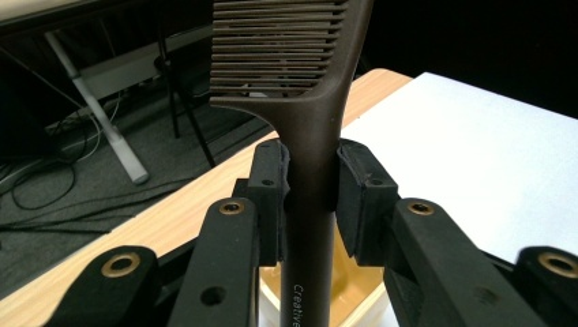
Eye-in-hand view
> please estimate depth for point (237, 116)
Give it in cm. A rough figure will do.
153 centimetres
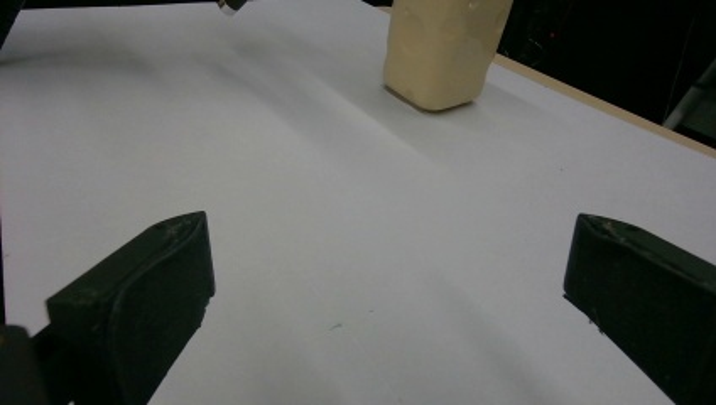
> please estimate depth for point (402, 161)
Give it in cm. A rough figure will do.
28 centimetres
